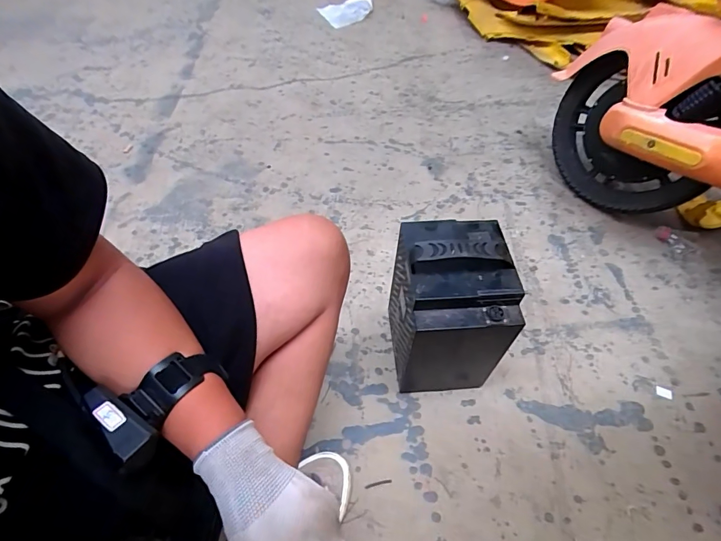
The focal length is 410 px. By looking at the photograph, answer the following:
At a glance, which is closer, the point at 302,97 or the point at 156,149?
the point at 156,149

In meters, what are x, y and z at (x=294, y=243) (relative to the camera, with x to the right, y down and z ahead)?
(-0.076, -0.031, 0.470)

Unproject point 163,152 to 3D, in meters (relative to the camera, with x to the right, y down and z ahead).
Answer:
(-0.536, -0.319, 1.111)

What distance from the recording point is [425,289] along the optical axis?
568 mm

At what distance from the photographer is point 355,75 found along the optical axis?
1.38m

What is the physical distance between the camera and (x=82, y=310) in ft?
1.14

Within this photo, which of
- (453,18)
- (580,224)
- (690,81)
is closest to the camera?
(690,81)

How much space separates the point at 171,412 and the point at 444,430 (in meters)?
0.51

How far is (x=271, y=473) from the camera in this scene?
0.32 meters

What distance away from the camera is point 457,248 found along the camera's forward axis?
56.3 centimetres

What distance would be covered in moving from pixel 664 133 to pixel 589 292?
353 millimetres

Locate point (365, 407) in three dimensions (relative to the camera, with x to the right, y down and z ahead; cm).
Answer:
(1.0, 24.6, 73.4)

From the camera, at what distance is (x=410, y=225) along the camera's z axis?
2.097 ft

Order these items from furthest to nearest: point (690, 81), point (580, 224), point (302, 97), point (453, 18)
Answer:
1. point (453, 18)
2. point (302, 97)
3. point (580, 224)
4. point (690, 81)

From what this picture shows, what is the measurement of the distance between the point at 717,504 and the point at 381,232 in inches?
30.16

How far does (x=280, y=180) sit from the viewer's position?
3.484 feet

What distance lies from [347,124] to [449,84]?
0.47 meters

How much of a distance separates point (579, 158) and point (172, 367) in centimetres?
109.4

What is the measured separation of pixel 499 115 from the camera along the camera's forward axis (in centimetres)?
128.6

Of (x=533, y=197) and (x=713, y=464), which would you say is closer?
(x=713, y=464)

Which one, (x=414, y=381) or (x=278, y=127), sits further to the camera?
(x=278, y=127)

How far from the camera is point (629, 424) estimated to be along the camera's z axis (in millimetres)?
727

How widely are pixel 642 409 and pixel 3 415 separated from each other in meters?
0.91
